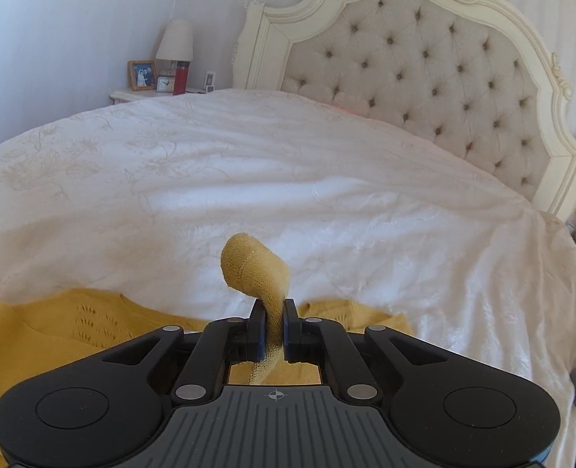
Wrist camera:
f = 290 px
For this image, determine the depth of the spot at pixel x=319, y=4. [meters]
around 0.972 m
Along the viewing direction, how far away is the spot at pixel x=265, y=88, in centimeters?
around 124.6 cm
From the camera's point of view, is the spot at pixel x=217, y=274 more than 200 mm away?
yes
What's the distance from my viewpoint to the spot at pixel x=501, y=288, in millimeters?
around 436 mm
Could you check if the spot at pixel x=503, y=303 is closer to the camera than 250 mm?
no
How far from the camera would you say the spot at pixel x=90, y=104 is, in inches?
around 42.7 in
